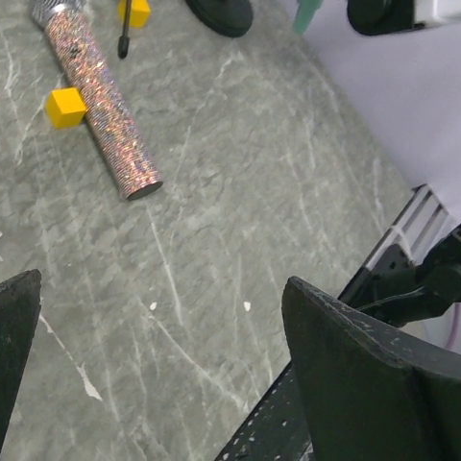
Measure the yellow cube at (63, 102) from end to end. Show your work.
Real size: about 3.4 cm
Edge pixels: (57, 89), (73, 125)
Size in the image = sqrt((73 - 57)^2 + (125 - 89)^2) = 39 px
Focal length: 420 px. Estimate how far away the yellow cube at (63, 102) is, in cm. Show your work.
Depth = focal length * real size / size in the image = 420 * 3.4 / 39 = 36.6 cm
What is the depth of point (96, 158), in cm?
39.5
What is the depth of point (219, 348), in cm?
38.9
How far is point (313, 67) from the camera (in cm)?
65.8
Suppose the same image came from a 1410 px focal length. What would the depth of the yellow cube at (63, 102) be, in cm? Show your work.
Depth = focal length * real size / size in the image = 1410 * 3.4 / 39 = 122.9 cm
